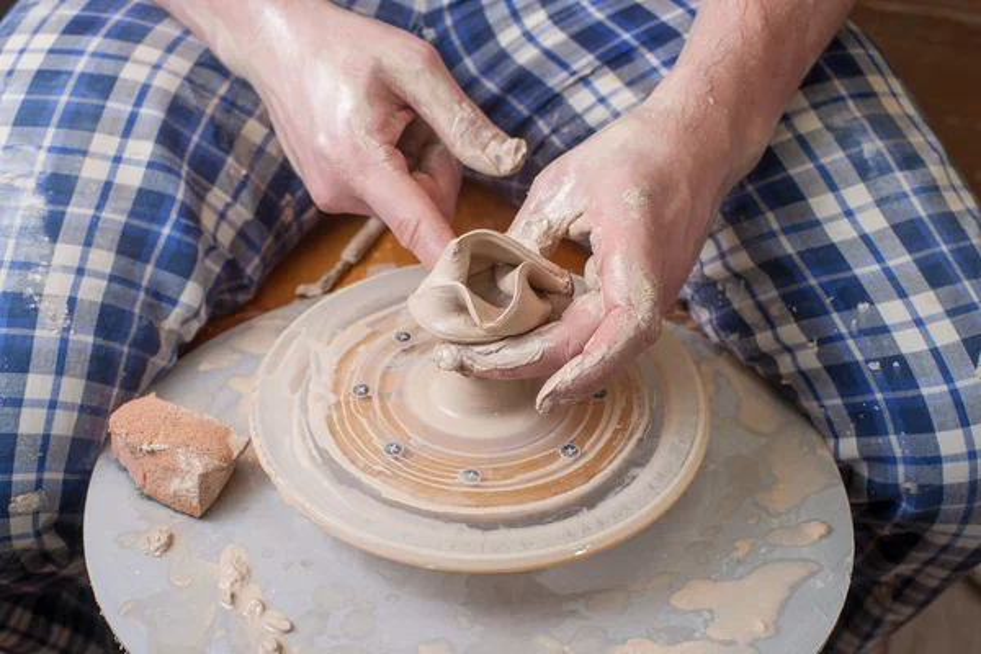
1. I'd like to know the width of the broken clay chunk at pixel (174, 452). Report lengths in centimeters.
Something like 7.0 cm.
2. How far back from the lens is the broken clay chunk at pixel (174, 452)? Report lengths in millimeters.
Approximately 777 mm.
